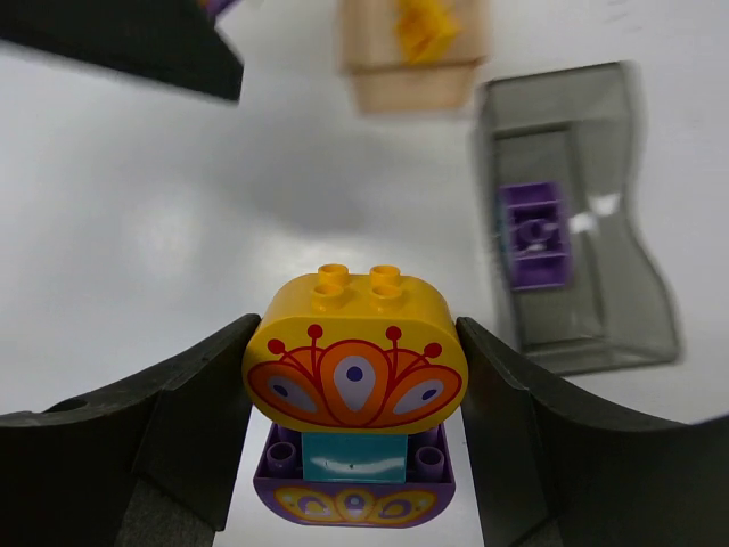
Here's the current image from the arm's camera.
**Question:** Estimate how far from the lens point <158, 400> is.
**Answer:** 80 mm

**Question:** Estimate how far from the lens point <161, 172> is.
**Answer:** 319 mm

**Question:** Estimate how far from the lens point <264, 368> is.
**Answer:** 126 mm

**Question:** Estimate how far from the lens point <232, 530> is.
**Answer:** 293 mm

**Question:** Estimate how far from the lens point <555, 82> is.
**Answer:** 306 mm

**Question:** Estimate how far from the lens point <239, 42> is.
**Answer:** 325 mm

